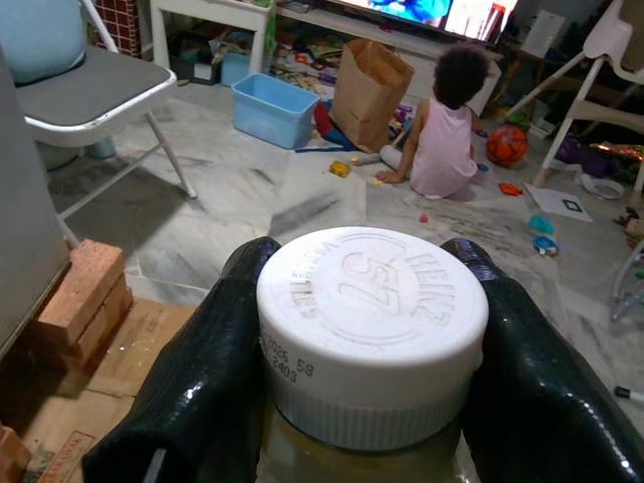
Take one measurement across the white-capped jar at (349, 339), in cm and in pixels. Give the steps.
Actual size ~ 3.4 cm
Edges: (260, 339), (482, 339)
Apparent size = 482 - 260 = 222 px
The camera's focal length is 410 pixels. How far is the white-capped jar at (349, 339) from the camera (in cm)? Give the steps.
Distance from the camera = focal length * actual size / apparent size = 410 * 3.4 / 222 = 6.3 cm
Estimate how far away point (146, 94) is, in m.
0.89
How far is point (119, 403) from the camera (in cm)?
79.7
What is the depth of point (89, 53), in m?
0.96
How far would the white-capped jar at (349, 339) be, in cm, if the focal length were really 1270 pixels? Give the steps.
Distance from the camera = focal length * actual size / apparent size = 1270 * 3.4 / 222 = 19.5 cm
